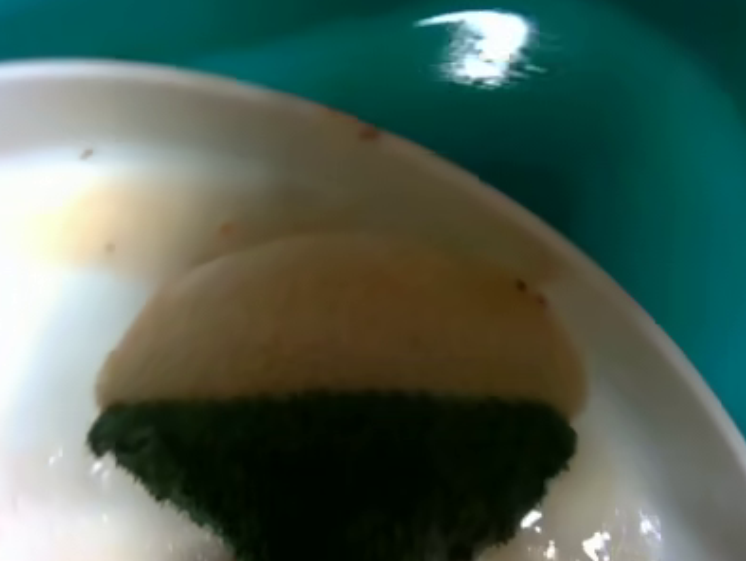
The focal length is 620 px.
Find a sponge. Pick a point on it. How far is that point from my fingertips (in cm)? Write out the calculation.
Where the fingertips would meet: at (351, 536), depth ≈ 9.5 cm
Sponge: at (343, 381), depth ≈ 6.8 cm
Ahead = object depth - fingertip depth = 6.8 - 9.5 = -2.7 cm
Right of the fingertips ≈ -0.1 cm
Down from the fingertips ≈ -2.7 cm
Straight-line distance = √(ahead² + right² + down²) = √((-2.7)² + (-0.1)² + (-2.7)²) = 3.8 cm
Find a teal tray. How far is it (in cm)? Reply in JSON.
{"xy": [718, 116], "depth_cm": 7.2}
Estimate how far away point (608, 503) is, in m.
0.081
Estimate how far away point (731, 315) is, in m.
0.077
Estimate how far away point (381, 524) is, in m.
0.063
